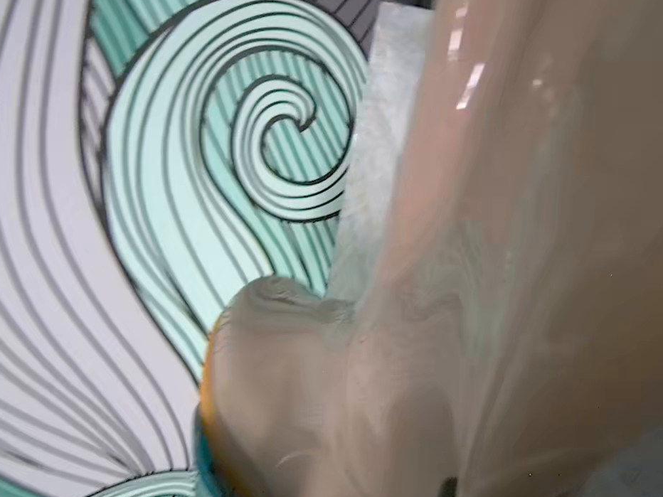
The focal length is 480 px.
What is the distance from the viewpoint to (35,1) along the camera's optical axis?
0.297m

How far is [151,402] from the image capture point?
42.0 centimetres

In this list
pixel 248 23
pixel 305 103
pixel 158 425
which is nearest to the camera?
pixel 248 23

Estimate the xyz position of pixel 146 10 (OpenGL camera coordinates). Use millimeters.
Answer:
(-98, 127, -309)

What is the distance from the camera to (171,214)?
363 mm

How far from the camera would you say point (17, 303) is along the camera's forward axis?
0.362 meters

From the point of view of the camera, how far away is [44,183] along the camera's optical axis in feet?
1.103

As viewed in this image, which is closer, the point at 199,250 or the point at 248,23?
the point at 248,23

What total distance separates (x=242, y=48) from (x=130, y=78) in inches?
2.53

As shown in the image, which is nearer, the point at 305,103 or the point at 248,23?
the point at 248,23

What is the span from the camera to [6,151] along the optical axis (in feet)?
1.063

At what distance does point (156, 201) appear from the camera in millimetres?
357

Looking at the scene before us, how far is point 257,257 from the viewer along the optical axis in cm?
39.3

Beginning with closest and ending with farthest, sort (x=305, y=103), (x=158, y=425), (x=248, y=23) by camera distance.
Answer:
1. (x=248, y=23)
2. (x=305, y=103)
3. (x=158, y=425)

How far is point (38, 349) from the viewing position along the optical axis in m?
0.379

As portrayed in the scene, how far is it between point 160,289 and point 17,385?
9.9 centimetres

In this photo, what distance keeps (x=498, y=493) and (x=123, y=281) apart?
0.334m

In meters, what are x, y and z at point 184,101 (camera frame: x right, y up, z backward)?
(-0.085, 0.086, -0.335)

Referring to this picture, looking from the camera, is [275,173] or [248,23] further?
[275,173]

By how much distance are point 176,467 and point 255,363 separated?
0.879 feet

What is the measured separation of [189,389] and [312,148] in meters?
0.203

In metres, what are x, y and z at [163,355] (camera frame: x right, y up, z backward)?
(-0.115, -0.073, -0.406)

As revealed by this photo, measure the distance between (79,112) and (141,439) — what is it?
23.6 centimetres
